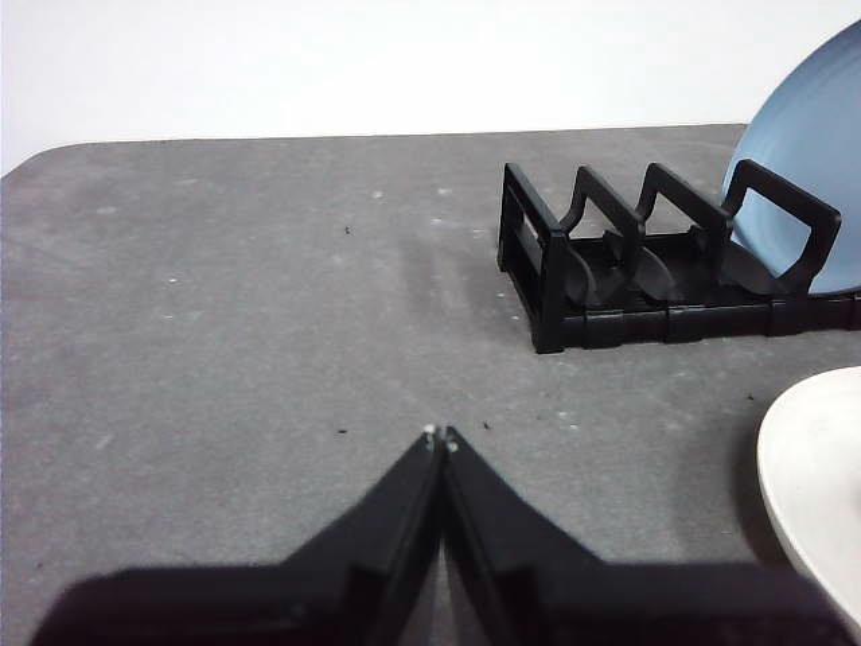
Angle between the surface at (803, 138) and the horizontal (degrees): 59 degrees
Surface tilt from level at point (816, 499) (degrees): 18 degrees
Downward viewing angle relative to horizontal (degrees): 33 degrees
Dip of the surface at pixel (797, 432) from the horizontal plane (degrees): 38 degrees
